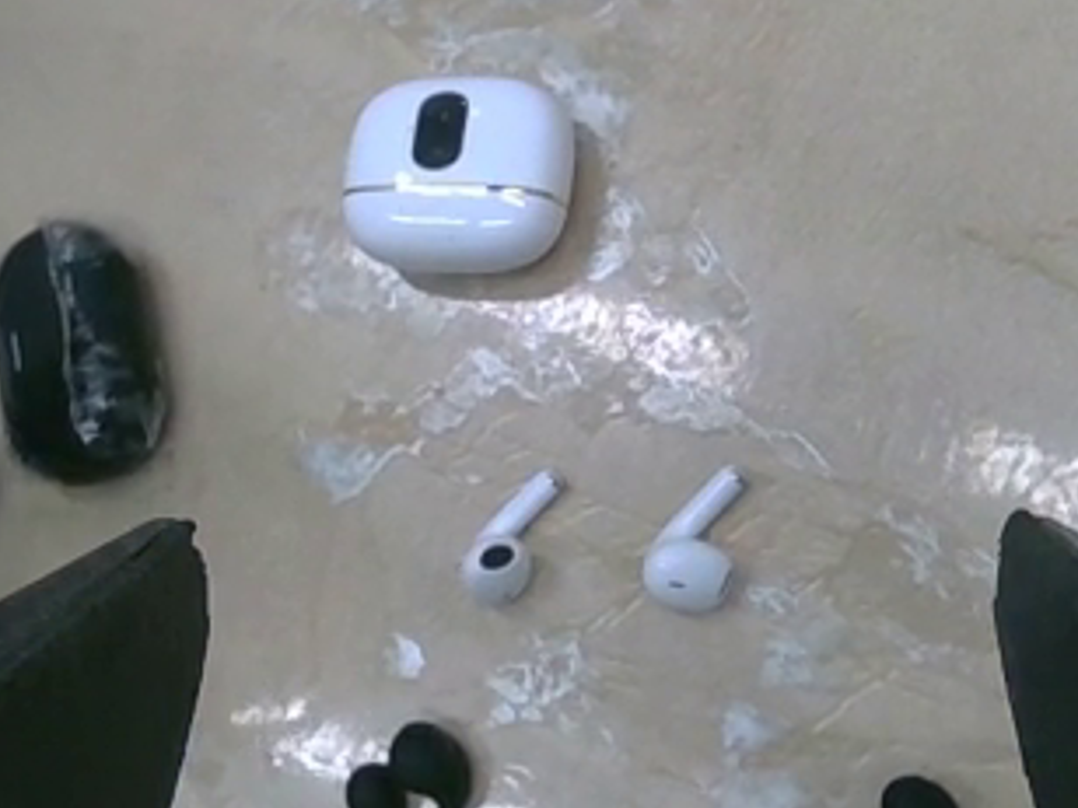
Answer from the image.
<question>What's the white charging case's width? No need to be exact.</question>
<answer>0.05 m</answer>
